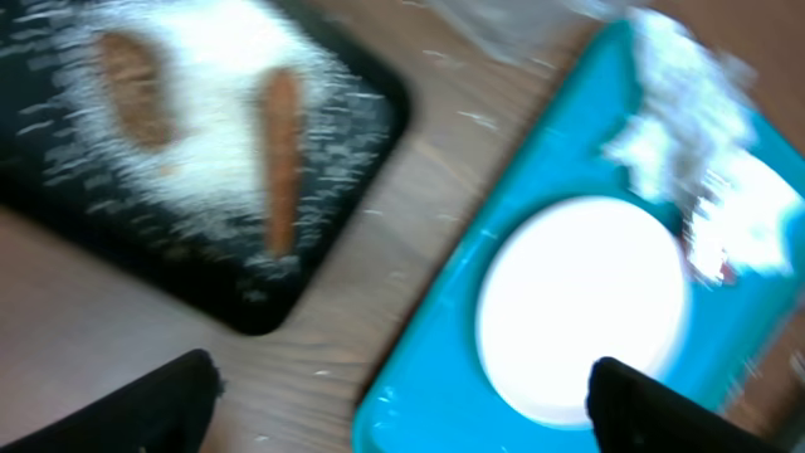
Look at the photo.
the black tray seen at column 118, row 227 forward offset from fingertips along the gripper's axis = 15.9 cm.
the brown food chunk seen at column 130, row 61 forward distance from tips along the gripper's axis = 17.1 cm.
Wrist image vertical direction from the gripper axis for the teal tray seen at column 434, row 409 = Down.
sideways alignment to the black tray seen at column 118, row 227 = Left by 18.0 cm.
axial distance tip to the teal tray seen at column 434, row 409 = 15.9 cm.
the white plate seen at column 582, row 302 distance to camera = 33.9 cm.
sideways move to the white plate = Right by 14.9 cm.
the brown food chunk seen at column 130, row 61 left-right relation to gripper = Left.
